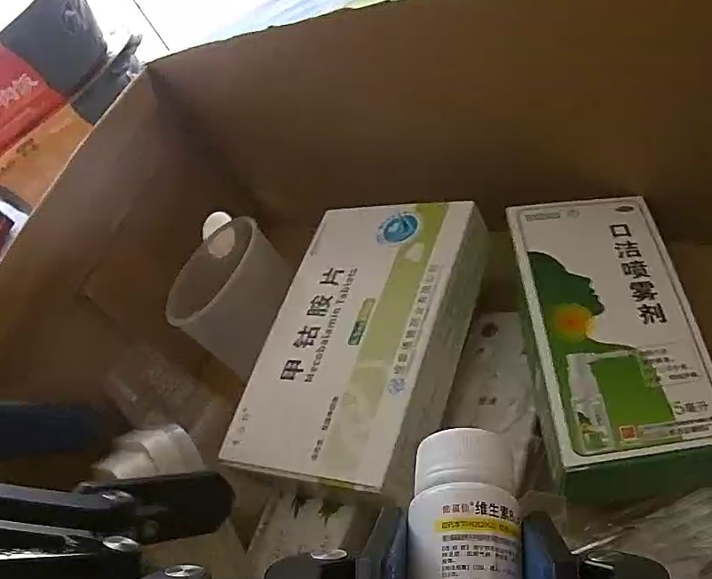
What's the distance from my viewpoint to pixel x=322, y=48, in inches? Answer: Looks like 9.9 inches.
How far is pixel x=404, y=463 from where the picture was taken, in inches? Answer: Pixel x=404, y=463 sits about 8.1 inches away.
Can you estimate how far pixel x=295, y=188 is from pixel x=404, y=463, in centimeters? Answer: Looks like 18.0 centimeters.
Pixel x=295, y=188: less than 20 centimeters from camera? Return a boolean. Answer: false
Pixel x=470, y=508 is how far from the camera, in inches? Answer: 4.9 inches or so.
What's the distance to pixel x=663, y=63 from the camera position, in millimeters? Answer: Around 191 millimeters.
